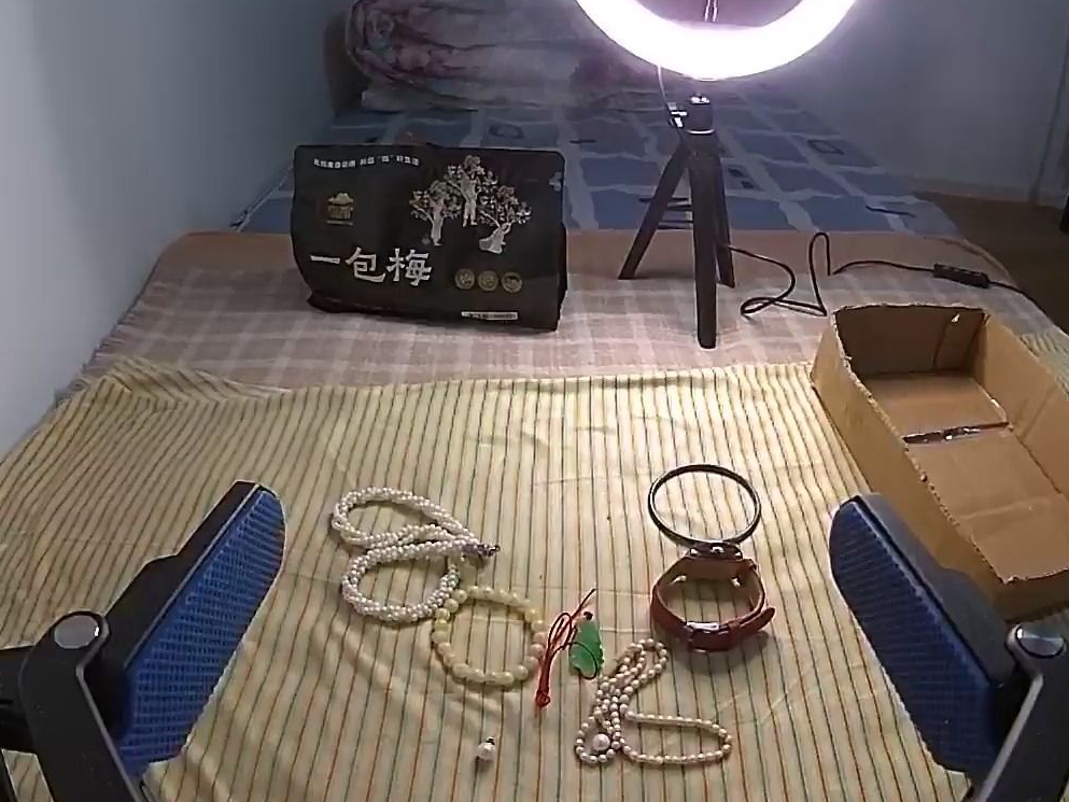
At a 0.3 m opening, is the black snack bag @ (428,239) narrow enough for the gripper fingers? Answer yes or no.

yes

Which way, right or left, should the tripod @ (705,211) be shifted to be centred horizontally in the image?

left

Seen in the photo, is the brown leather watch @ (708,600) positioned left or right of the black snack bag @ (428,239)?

right

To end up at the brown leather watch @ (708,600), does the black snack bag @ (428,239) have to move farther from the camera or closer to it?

closer

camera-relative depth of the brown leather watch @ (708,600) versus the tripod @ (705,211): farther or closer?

closer

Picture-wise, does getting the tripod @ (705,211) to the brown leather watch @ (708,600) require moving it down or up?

down

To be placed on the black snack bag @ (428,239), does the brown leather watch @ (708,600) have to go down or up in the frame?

up

